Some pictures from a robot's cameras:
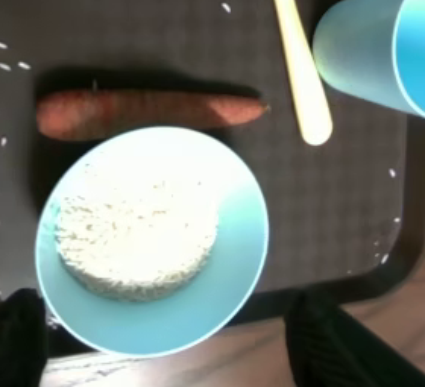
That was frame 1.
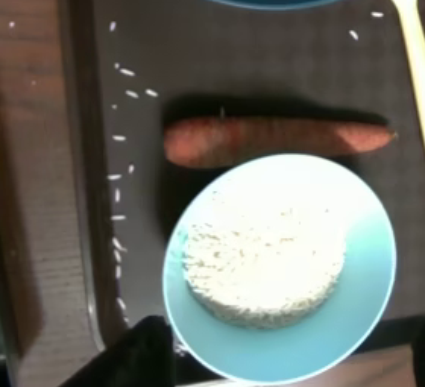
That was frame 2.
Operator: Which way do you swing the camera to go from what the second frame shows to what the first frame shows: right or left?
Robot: right
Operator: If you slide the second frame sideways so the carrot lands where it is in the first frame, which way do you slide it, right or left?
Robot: left
